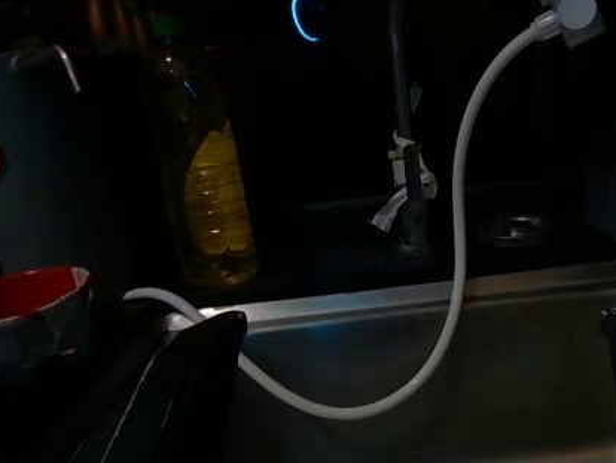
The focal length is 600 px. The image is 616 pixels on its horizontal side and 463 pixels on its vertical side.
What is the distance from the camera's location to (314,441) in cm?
60.1

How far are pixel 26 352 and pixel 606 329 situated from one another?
0.415 meters

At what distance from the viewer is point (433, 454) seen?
592mm

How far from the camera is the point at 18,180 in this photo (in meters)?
0.559

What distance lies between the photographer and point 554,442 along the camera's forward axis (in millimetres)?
576

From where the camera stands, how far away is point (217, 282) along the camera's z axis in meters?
0.634

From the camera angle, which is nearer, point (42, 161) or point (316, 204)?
point (42, 161)

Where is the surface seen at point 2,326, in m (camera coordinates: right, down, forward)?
(-0.199, 0.063, 0.414)

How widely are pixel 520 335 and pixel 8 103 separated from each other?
50.4 cm

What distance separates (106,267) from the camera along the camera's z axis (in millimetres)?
608

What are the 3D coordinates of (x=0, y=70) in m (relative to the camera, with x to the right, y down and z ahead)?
(-0.257, -0.136, 0.536)

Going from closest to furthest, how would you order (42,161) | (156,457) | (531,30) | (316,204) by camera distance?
(156,457) → (531,30) → (42,161) → (316,204)

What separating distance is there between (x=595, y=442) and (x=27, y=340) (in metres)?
0.517

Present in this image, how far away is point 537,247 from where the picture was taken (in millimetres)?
579

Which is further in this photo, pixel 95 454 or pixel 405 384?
pixel 405 384

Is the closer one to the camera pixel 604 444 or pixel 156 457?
pixel 156 457

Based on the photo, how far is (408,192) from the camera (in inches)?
21.71

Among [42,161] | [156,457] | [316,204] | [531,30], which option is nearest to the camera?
[156,457]

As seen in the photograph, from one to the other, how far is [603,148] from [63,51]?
478 mm

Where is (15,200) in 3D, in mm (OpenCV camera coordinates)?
(-259, -28, 565)

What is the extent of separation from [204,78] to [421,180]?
0.750 feet

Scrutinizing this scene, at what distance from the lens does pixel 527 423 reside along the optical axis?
0.574 meters

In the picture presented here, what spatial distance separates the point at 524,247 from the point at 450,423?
192 mm
